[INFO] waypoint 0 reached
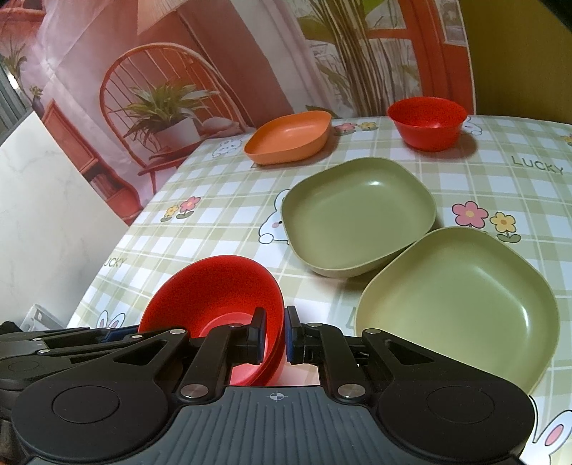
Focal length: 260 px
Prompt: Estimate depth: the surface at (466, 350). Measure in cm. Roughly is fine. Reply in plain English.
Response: I'd say 15 centimetres.

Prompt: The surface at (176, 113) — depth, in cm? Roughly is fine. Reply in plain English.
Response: Its depth is about 61 centimetres.

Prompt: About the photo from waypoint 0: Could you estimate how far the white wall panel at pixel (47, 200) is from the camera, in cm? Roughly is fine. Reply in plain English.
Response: That's 84 centimetres.

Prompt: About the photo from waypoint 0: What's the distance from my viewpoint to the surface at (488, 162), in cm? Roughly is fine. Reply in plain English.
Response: Roughly 25 centimetres.

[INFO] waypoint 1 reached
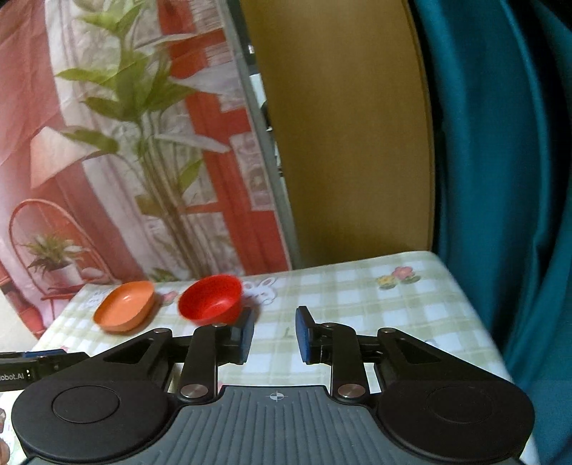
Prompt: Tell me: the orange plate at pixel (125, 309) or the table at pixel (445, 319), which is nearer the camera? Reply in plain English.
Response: The nearer one is the table.

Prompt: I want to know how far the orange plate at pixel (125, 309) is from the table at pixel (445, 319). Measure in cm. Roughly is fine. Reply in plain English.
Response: Just about 62 centimetres.

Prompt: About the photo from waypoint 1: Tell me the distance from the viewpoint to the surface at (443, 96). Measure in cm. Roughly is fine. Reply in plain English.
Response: About 32 centimetres.

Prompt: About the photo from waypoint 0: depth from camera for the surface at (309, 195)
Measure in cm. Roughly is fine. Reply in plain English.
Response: I'd say 31 centimetres.

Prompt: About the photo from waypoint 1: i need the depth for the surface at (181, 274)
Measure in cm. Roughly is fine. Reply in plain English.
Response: Approximately 65 centimetres.

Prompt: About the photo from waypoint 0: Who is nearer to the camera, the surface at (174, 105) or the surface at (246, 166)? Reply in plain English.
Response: The surface at (246, 166) is closer to the camera.

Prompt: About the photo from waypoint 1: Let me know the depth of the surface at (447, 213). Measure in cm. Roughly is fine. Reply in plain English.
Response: Maybe 43 centimetres.

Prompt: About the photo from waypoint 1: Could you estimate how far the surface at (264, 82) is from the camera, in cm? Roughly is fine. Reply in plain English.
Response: It's about 40 centimetres away.

